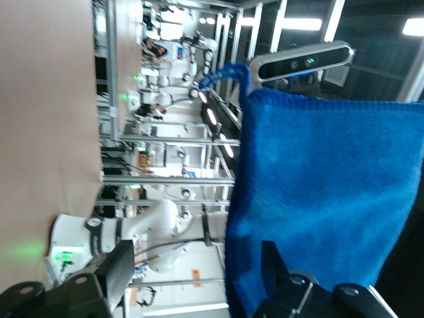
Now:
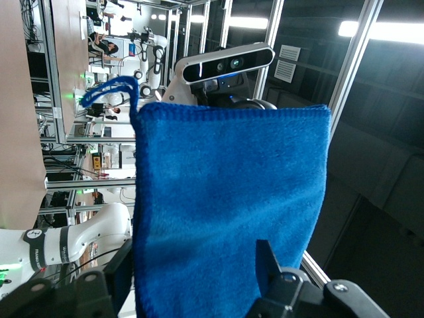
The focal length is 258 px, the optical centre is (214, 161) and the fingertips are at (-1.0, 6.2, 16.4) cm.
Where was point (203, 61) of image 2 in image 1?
[278, 59]
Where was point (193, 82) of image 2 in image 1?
[267, 80]
